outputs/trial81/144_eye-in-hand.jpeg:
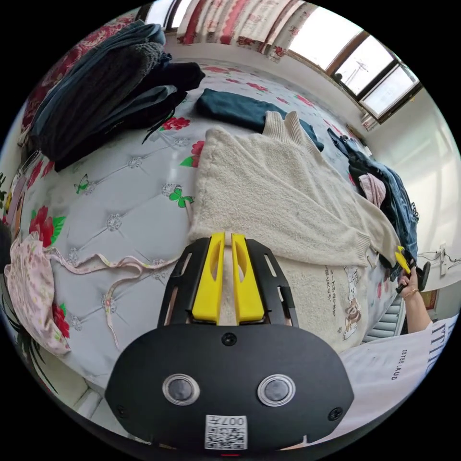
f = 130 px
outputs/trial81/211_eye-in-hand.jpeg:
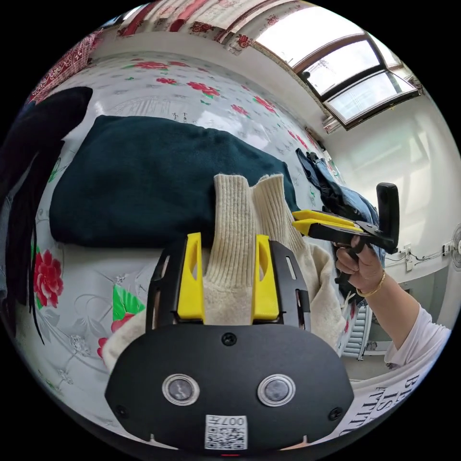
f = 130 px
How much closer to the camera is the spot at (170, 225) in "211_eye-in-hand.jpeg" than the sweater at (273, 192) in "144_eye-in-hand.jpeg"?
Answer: 9.7 cm
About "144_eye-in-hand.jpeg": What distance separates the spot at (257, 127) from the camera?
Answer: approx. 30.8 cm
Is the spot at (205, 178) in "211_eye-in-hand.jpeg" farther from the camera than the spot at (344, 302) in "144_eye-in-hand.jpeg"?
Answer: nope
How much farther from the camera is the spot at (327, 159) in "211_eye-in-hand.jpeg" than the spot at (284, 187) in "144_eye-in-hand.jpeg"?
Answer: 92.4 cm
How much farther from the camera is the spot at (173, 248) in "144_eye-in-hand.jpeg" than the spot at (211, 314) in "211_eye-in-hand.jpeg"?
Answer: 5.8 cm
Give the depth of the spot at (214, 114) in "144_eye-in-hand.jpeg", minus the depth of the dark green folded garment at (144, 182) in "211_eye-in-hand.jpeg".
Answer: 13.9 cm
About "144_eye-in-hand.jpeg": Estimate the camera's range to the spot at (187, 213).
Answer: approx. 21.0 cm
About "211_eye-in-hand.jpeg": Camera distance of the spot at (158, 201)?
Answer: approx. 14.0 cm
